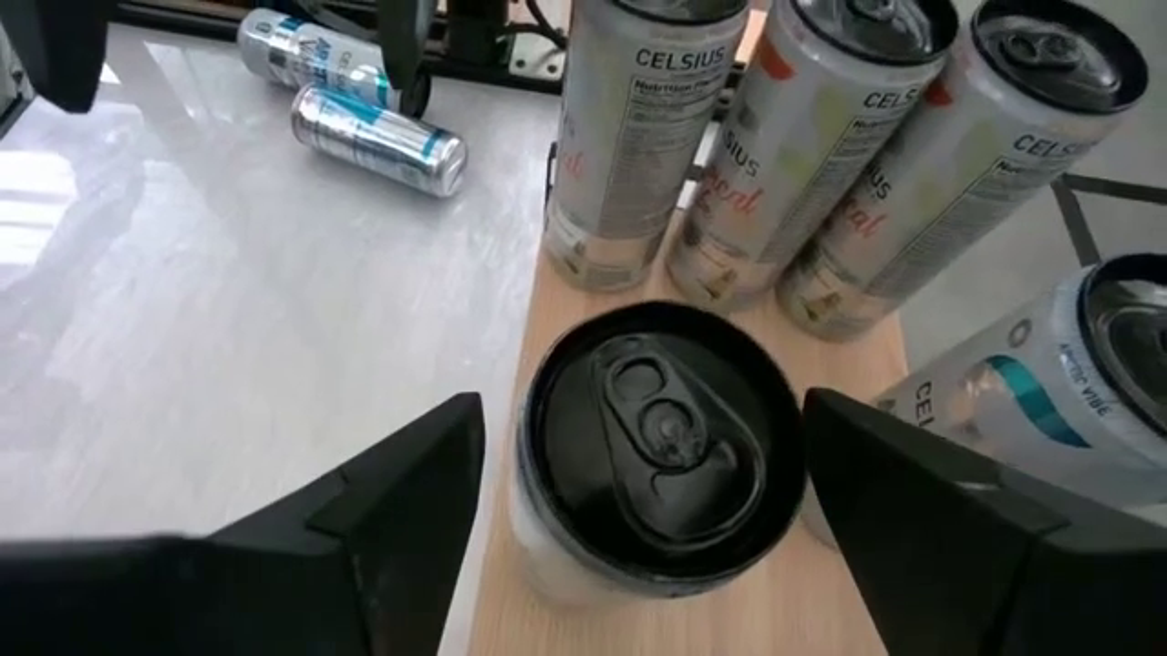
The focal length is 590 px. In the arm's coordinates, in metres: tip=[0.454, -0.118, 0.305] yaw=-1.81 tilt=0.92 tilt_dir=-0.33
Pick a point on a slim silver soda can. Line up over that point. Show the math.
Slim silver soda can: pixel (1040, 84)
Spot straight below the gripper: (628, 440)
Error right in the image ≈ 0.128 m
Error up in the image ≈ 0.113 m
Image right, in the arm's axes = (cos(yaw), sin(yaw)) = (cos(-1.81), sin(-1.81)) = (-0.237, -0.972)
Image up, in the arm's axes = (-sin(yaw), cos(yaw)) = (0.972, -0.237)
Move = error right × image right + error up × image up = 0.128 × (-0.237, -0.972) + 0.113 × (0.972, -0.237) = (0.080, -0.151) m
Target = tip + move = (0.454, -0.118) + (0.080, -0.151) = (0.534, -0.269) m
Length of the move = √(0.080² + (-0.151)²) = 0.171 m
Lined up already (within 0.02 m)? 0.171 ≥ 0.02, so no
